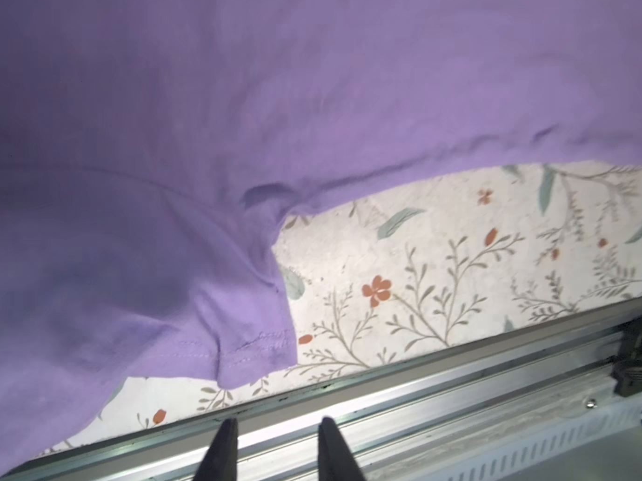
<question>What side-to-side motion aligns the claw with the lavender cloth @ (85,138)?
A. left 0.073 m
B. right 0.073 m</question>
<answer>A</answer>
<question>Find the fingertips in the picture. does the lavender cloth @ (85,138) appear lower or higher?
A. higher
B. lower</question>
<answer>A</answer>
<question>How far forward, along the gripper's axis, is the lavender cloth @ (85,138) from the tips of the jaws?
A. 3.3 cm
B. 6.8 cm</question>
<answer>B</answer>
